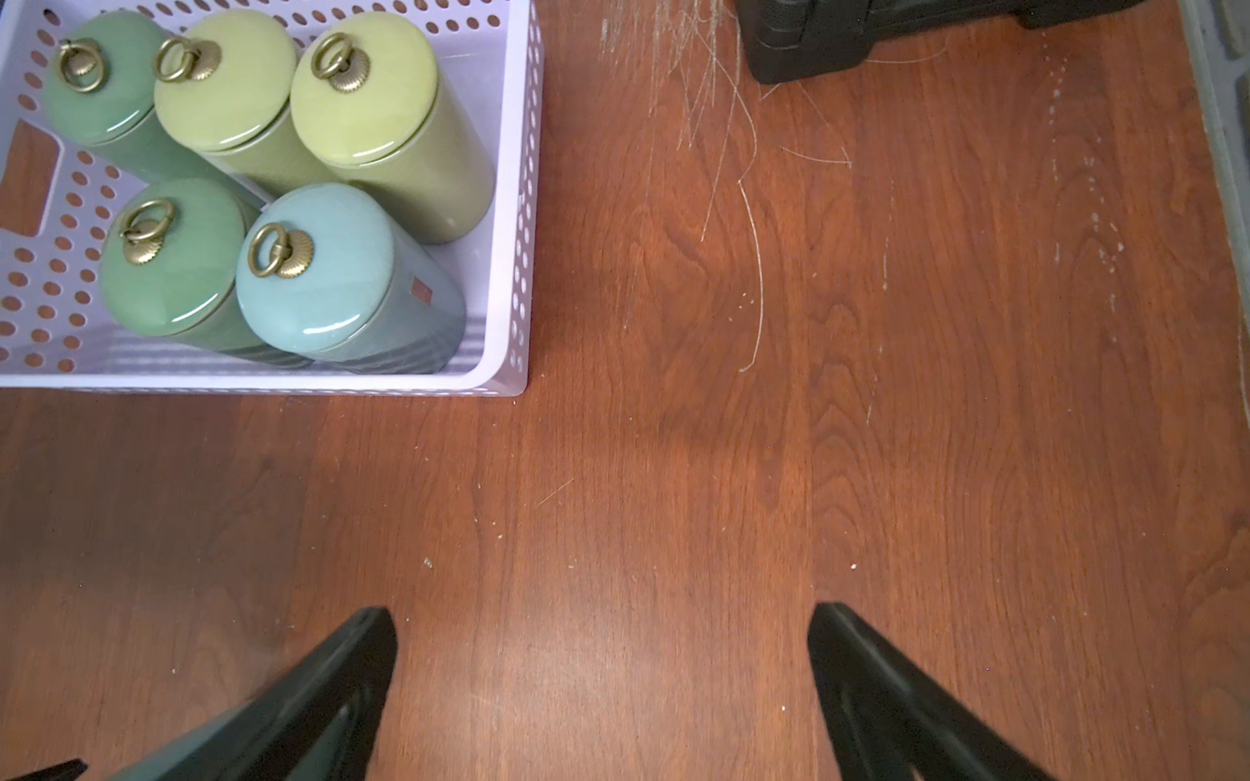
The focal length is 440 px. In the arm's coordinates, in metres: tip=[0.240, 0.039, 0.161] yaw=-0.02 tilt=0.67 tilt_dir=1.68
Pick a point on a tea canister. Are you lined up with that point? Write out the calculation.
Tea canister: pixel (379, 115)
Spot straight below the gripper: (636, 540)
Offset right in the image ≈ -0.115 m
Offset up in the image ≈ 0.188 m
Image right, in the arm's axes = (cos(yaw), sin(yaw)) = (cos(-0.02), sin(-0.02)) = (1.000, -0.020)
Image up, in the arm's axes = (-sin(yaw), cos(yaw)) = (0.020, 1.000)
Move = offset right · image right + offset up · image up = -0.115 · (1.000, -0.020) + 0.188 · (0.020, 1.000) = (-0.111, 0.190) m
Target = tip + move = (0.240, 0.039) + (-0.111, 0.190) = (0.129, 0.229) m
Length of the move = √((-0.111)² + 0.190²) = 0.220 m
Lined up (within 0.02 m)? 0.220 ≥ 0.02, so no
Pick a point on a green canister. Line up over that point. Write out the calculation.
Green canister: pixel (176, 234)
Spot straight below the gripper: (636, 540)
Offset right in the image ≈ -0.214 m
Offset up in the image ≈ 0.137 m
Image right, in the arm's axes = (cos(yaw), sin(yaw)) = (cos(-0.02), sin(-0.02)) = (1.000, -0.020)
Image up, in the arm's axes = (-sin(yaw), cos(yaw)) = (0.020, 1.000)
Move = offset right · image right + offset up · image up = -0.214 · (1.000, -0.020) + 0.137 · (0.020, 1.000) = (-0.211, 0.141) m
Target = tip + move = (0.240, 0.039) + (-0.211, 0.141) = (0.029, 0.180) m
Length of the move = √((-0.211)² + 0.141²) = 0.254 m
Lined up to begin with (within 0.02 m)? 0.254 ≥ 0.02, so no
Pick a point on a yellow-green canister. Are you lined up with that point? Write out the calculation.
Yellow-green canister: pixel (223, 69)
Spot straight below the gripper: (636, 540)
Offset right in the image ≈ -0.199 m
Offset up in the image ≈ 0.218 m
Image right, in the arm's axes = (cos(yaw), sin(yaw)) = (cos(-0.02), sin(-0.02)) = (1.000, -0.020)
Image up, in the arm's axes = (-sin(yaw), cos(yaw)) = (0.020, 1.000)
Move = offset right · image right + offset up · image up = -0.199 · (1.000, -0.020) + 0.218 · (0.020, 1.000) = (-0.195, 0.222) m
Target = tip + move = (0.240, 0.039) + (-0.195, 0.222) = (0.045, 0.261) m
Length of the move = √((-0.195)² + 0.222²) = 0.295 m
Lined up (within 0.02 m)? 0.295 ≥ 0.02, so no
